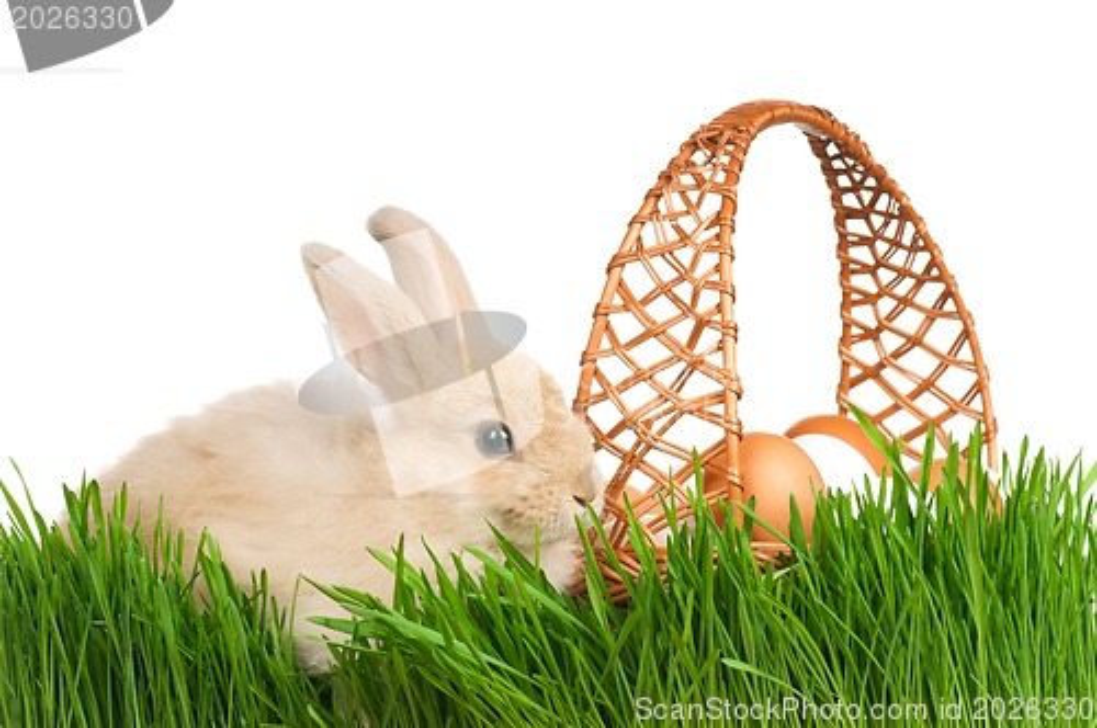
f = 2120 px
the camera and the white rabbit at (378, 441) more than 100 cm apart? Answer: no
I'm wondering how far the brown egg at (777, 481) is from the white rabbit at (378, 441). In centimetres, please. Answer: 18.3
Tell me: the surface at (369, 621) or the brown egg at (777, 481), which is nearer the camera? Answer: surface at (369, 621)
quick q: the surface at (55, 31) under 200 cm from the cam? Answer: yes
